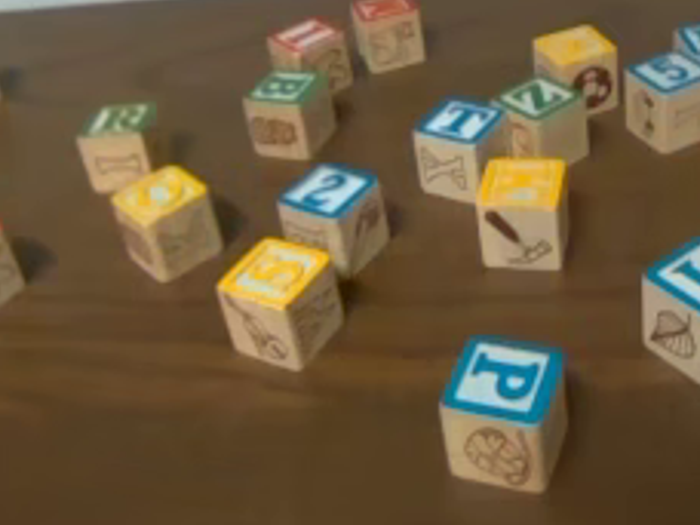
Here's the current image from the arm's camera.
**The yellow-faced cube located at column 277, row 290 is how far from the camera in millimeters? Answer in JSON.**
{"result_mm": 335}

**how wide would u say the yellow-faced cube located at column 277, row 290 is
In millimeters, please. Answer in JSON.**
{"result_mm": 43}

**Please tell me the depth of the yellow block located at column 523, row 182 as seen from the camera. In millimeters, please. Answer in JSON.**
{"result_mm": 369}

